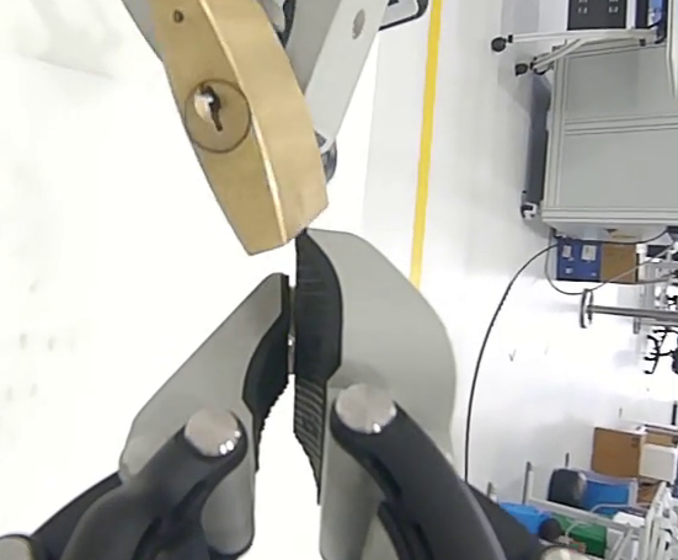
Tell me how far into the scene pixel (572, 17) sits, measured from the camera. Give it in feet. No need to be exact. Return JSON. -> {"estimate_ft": 9}
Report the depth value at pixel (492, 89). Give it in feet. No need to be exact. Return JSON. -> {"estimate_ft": 9}
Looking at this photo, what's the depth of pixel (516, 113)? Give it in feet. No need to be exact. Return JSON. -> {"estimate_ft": 10}
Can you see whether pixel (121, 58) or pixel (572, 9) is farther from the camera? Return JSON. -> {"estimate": "pixel (572, 9)"}
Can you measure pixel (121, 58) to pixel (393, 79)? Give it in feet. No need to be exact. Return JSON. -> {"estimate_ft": 6}
